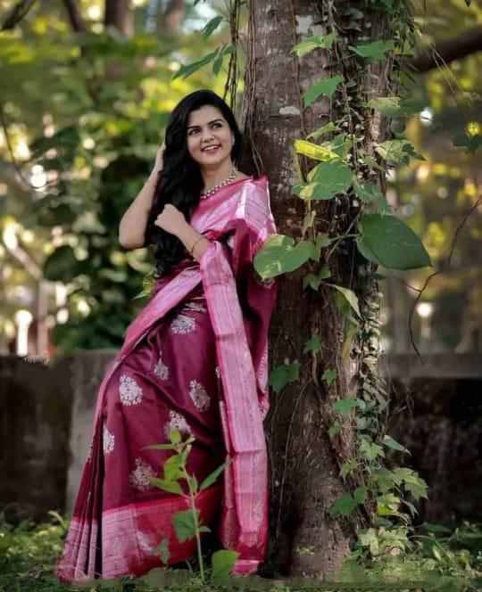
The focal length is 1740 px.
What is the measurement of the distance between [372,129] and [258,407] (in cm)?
120

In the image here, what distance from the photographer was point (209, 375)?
19.7 ft

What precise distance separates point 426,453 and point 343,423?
2.81 metres

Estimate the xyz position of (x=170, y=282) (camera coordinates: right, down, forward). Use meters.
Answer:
(-0.26, -0.05, 6.28)

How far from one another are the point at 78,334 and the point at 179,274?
5.78 metres

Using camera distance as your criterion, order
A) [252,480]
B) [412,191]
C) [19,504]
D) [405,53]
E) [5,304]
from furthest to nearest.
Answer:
[5,304]
[412,191]
[19,504]
[405,53]
[252,480]

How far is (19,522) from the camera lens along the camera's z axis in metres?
9.74

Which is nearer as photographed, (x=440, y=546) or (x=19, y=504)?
(x=440, y=546)

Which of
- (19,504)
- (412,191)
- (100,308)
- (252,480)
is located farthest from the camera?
(412,191)

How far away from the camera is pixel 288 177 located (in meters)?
6.42

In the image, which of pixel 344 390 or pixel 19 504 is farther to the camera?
pixel 19 504

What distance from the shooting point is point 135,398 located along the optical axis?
583 cm

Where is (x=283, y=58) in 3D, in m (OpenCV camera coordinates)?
(0.16, -0.89, 6.48)

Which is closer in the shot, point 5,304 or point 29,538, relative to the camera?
point 29,538

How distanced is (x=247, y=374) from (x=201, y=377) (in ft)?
0.74

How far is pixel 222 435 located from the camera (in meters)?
6.04

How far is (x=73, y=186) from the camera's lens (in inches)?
479

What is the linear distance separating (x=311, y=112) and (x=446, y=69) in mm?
806

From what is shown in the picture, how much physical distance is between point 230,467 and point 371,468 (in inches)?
27.7

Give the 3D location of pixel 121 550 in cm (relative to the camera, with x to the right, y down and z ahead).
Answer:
(-39, 84, 573)

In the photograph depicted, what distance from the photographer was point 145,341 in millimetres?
6100

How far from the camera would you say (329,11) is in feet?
20.5

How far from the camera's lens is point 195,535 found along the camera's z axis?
5212 mm
